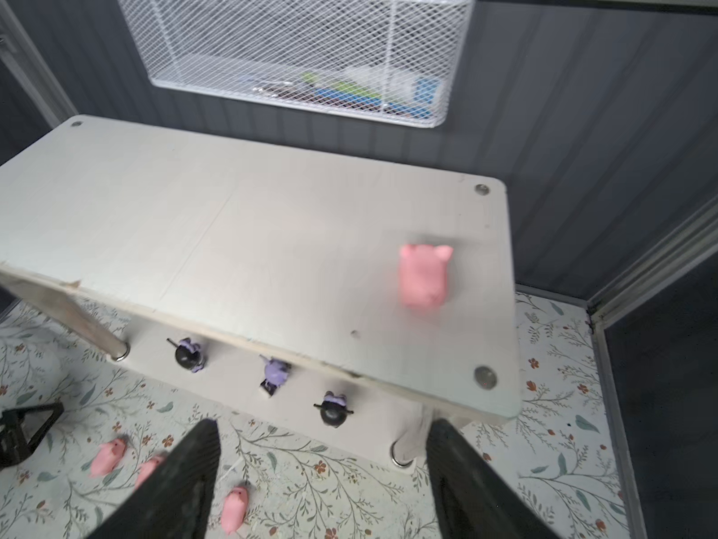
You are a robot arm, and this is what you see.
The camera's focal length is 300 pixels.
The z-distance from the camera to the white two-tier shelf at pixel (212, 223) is 24.3 cm.
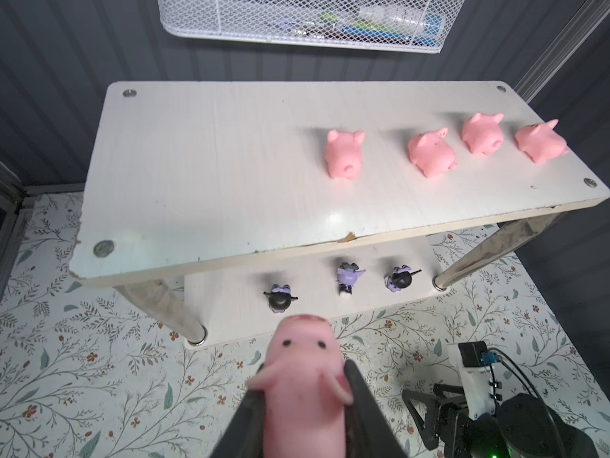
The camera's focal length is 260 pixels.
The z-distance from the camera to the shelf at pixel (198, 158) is 22.2 cm.
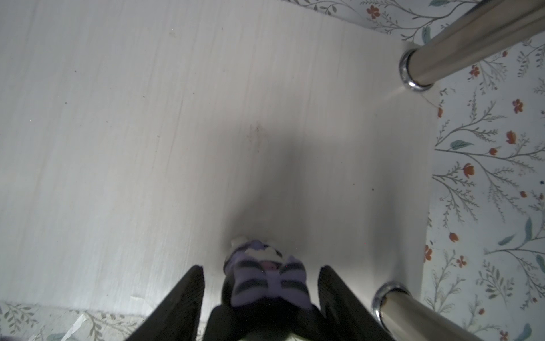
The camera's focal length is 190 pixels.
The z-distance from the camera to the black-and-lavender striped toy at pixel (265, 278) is 7.3 cm.
